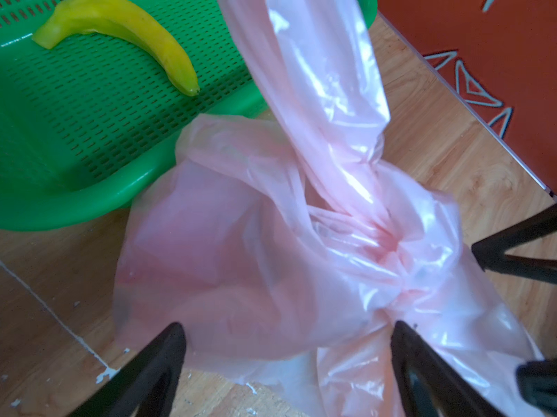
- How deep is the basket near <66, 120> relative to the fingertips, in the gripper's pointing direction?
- About 16.6 centimeters.
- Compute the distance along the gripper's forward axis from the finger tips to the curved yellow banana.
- About 22.3 centimeters along the axis.
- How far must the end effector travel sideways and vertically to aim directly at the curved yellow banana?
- About 16.8 centimeters left and 13.7 centimeters up.
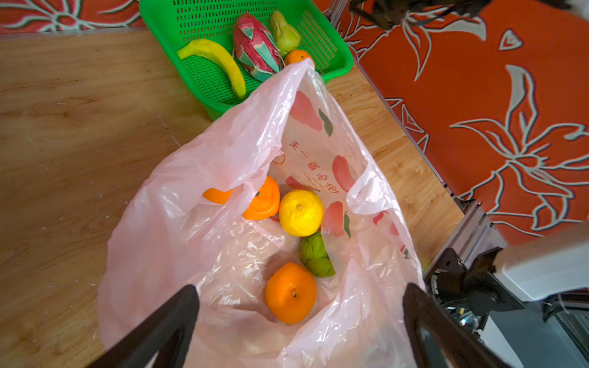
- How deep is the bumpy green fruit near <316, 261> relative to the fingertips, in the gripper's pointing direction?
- About 17.2 centimeters.
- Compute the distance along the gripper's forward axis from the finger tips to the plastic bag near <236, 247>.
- About 19.0 centimeters along the axis.
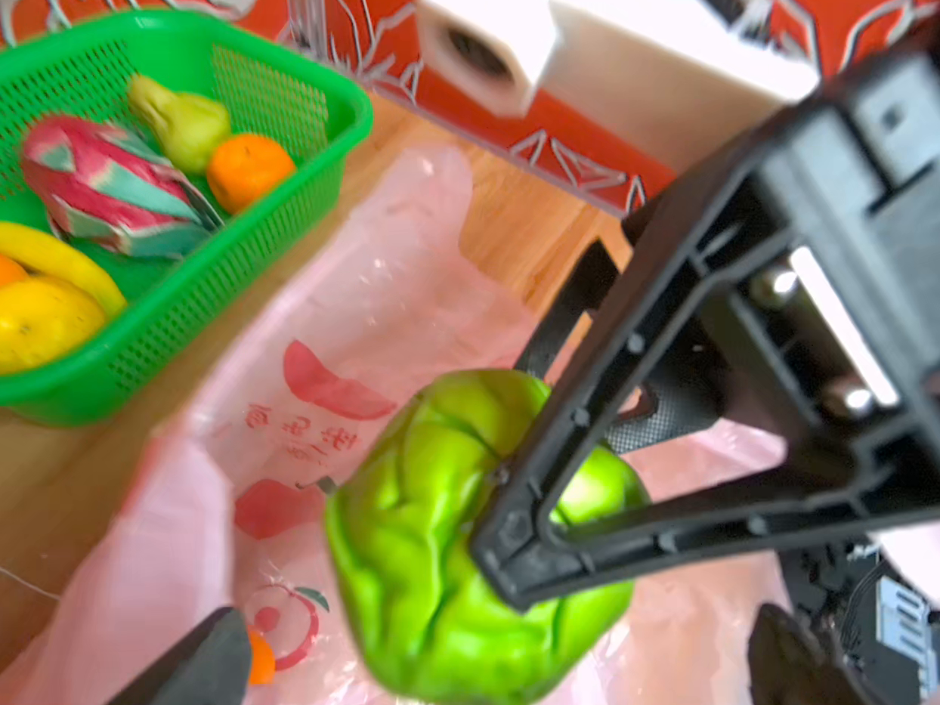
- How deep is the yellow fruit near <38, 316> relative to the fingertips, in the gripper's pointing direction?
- About 21.5 centimeters.
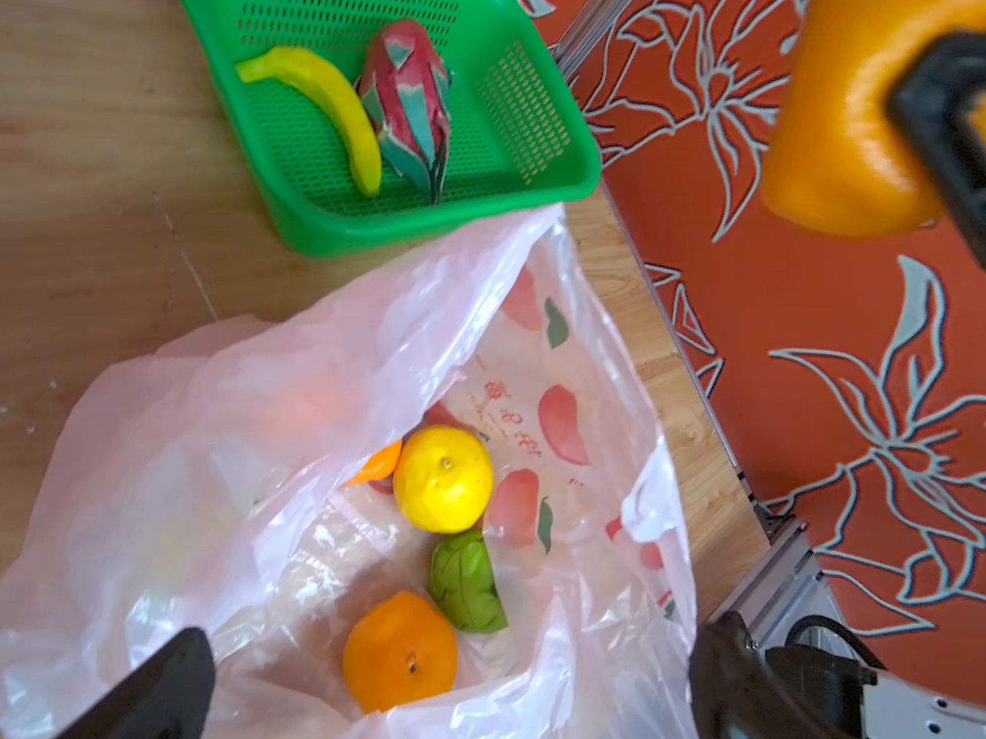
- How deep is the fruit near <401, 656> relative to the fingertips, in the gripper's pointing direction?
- About 13.6 centimeters.
